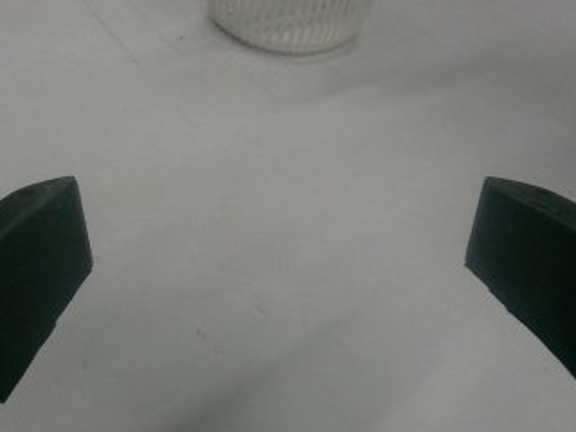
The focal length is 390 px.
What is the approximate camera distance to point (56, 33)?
237 millimetres

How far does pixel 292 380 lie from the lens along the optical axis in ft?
0.477

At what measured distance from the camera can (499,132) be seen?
0.279m

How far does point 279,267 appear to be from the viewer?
0.569 ft

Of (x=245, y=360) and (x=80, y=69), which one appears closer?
(x=245, y=360)

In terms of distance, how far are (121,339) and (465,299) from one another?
15.1 cm

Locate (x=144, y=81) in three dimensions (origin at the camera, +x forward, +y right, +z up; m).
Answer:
(0.227, -0.086, 0.081)

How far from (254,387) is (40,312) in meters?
0.091

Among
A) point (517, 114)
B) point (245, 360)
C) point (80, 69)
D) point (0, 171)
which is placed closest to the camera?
point (245, 360)

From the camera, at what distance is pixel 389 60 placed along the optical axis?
30.7cm

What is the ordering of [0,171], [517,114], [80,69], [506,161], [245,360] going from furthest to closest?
[517,114], [506,161], [80,69], [0,171], [245,360]

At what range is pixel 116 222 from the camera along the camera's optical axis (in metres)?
0.167

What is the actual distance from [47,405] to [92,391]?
0.014 m

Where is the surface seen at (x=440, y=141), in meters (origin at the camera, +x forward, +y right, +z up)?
(0.257, 0.097, 0.048)

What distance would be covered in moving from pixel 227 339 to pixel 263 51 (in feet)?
0.680

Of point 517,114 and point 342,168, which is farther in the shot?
point 517,114

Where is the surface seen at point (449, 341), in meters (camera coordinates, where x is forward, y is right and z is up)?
(0.171, 0.068, -0.053)

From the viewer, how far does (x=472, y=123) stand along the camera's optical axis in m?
0.278

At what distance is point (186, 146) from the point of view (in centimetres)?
20.3

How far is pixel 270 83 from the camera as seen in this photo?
0.831 feet

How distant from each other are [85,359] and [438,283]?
0.504ft

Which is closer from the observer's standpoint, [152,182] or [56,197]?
[56,197]

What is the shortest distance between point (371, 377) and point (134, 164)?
14.4cm
